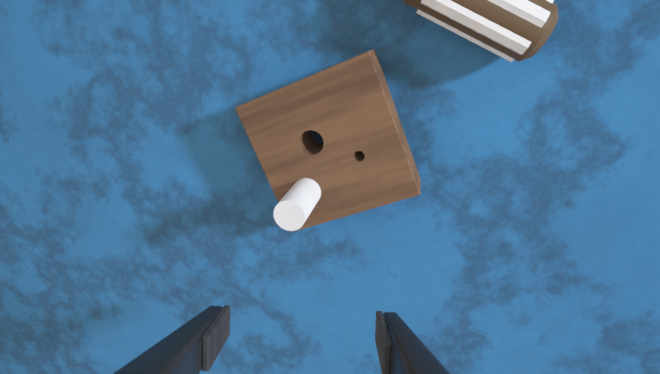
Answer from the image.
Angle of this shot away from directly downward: 24°
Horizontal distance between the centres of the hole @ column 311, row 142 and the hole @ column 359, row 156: 2 centimeters
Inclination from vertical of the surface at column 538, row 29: 89°
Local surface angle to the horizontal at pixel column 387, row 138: 0°
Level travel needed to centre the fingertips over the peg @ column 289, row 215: 3 centimeters
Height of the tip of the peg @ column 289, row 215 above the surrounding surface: 3 centimeters
